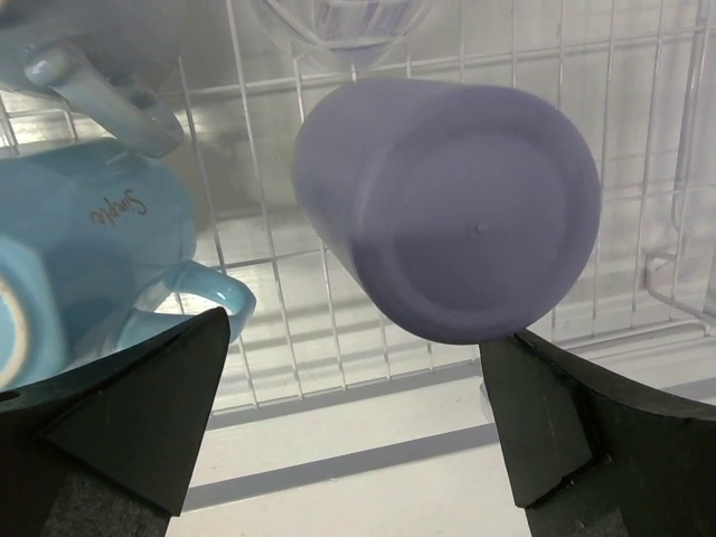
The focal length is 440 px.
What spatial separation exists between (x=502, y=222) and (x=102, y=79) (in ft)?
0.435

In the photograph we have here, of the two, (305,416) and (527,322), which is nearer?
(527,322)

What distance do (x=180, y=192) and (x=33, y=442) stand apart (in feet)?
0.475

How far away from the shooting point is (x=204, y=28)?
22.7 centimetres

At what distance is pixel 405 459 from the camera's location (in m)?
0.210

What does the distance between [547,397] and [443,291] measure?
3.1 centimetres

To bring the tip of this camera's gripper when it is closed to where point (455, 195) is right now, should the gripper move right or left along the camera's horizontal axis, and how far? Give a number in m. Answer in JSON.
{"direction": "right", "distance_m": 0.024}

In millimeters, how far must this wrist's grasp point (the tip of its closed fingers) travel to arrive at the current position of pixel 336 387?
174

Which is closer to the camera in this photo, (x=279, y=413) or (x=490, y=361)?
(x=490, y=361)

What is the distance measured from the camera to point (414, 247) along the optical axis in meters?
0.096

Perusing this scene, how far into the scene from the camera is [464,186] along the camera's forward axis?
0.308ft

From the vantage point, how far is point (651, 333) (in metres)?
0.271

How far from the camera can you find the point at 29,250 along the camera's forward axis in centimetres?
10.7

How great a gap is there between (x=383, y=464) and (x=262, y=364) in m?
0.120

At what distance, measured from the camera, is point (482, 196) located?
0.313 feet

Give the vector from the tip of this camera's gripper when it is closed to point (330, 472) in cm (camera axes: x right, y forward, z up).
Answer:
(-1.1, 5.3, -7.7)

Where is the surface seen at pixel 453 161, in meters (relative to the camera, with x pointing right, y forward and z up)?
(0.018, 0.092, 0.022)

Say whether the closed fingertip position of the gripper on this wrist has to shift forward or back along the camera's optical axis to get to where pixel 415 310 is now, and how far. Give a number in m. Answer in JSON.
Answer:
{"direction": "back", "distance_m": 0.049}

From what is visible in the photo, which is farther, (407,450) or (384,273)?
(407,450)

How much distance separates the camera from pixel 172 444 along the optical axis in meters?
0.110

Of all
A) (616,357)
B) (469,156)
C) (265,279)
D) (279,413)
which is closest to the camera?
(469,156)

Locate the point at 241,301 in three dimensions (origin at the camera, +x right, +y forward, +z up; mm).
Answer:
(-56, 194, -16)

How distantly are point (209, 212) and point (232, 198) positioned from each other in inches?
0.60

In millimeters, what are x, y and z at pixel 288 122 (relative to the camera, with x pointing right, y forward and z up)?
(-45, 249, 82)

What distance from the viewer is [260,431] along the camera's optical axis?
0.311 meters

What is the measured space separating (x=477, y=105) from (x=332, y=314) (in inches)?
8.41

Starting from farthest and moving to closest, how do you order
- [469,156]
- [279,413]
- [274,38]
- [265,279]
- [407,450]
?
[279,413]
[265,279]
[274,38]
[407,450]
[469,156]
